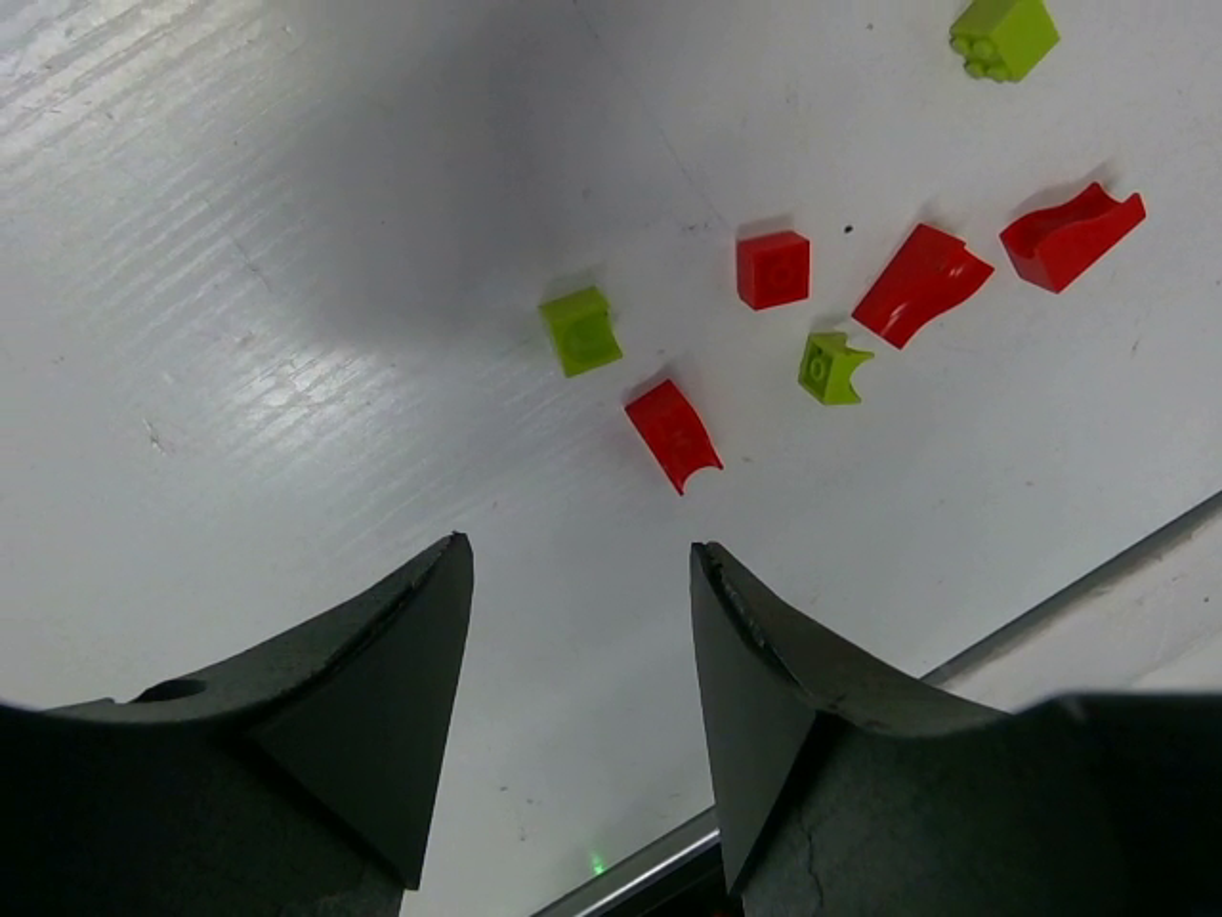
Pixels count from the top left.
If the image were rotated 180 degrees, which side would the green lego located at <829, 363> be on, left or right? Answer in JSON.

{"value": "left"}

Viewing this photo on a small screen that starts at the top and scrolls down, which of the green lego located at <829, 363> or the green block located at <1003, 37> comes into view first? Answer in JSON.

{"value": "the green block"}

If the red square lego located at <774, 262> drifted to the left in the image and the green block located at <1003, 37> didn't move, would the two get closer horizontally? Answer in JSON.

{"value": "no"}

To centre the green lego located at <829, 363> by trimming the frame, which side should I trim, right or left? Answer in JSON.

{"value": "left"}

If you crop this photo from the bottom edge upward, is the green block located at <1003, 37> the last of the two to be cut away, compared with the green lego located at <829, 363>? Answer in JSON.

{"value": "yes"}

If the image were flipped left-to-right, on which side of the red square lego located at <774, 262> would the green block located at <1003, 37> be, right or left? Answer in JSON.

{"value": "left"}

